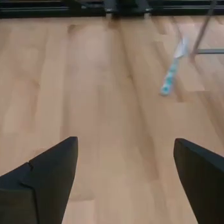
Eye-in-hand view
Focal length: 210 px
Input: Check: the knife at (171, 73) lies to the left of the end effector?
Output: No
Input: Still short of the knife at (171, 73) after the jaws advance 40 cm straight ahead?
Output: No
